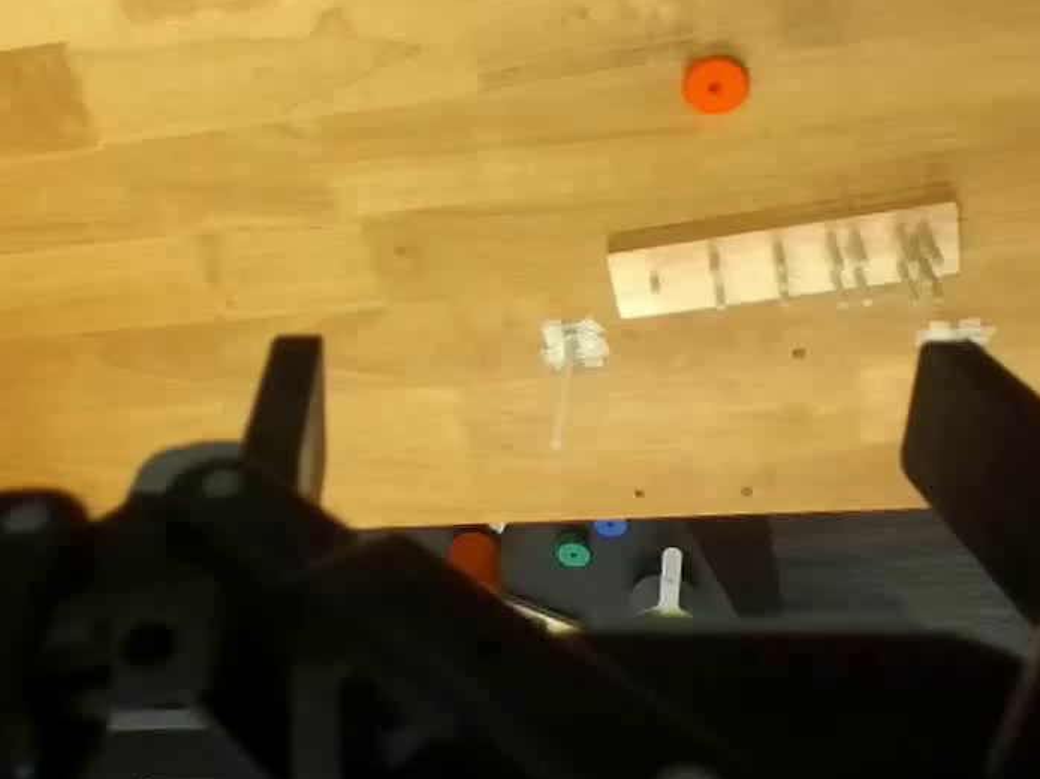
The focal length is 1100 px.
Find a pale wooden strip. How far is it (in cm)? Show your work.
Position in the image: (750, 275)
Endpoints: (610, 273), (961, 249)
Span in pixels = √((961 - 610)² + (273 - 249)²) = 352 px
True span ≈ 21.9 cm
Depth = focal length · true span / span in pixels = 1100 · 21.9 / 352 = 68.4 cm
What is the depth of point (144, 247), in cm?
80.7
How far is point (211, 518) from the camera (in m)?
0.109
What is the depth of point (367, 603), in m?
0.089
